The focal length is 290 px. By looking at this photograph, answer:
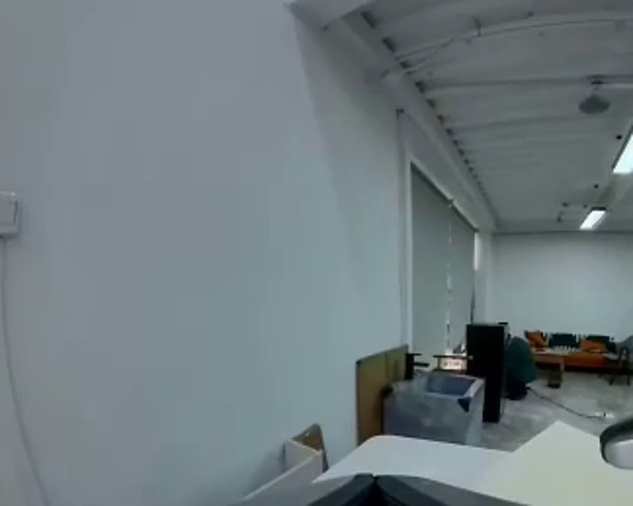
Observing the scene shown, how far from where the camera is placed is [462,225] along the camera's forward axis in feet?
13.127

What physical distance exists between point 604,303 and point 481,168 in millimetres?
3248

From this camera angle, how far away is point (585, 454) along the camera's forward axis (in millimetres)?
275

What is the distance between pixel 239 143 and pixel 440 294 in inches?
110.72

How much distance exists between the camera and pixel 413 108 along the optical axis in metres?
2.117

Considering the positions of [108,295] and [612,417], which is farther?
[612,417]

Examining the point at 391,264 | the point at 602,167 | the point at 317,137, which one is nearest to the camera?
the point at 317,137

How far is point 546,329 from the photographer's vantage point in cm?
395.5

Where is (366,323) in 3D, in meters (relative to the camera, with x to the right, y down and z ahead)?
(0.269, 0.379, 1.562)

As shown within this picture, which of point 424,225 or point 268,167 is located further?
point 424,225

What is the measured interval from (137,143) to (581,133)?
10.697 ft

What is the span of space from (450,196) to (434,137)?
1.197m

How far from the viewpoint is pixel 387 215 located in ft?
6.165

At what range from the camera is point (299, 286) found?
3.912 feet

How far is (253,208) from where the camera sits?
1.061 m

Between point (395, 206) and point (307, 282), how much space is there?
1.034 metres

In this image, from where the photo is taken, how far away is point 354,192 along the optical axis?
1583 mm

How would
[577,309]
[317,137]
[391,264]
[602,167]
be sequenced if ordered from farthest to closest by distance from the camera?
1. [577,309]
2. [602,167]
3. [391,264]
4. [317,137]

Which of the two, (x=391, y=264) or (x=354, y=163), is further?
(x=391, y=264)

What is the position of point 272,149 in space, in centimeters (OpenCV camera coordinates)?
(-16.9, -39.5, 115.8)

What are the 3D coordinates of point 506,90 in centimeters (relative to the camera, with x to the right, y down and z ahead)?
(135.8, -132.3, 194.6)

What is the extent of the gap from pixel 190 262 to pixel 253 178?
381mm

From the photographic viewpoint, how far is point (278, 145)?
118.3 centimetres
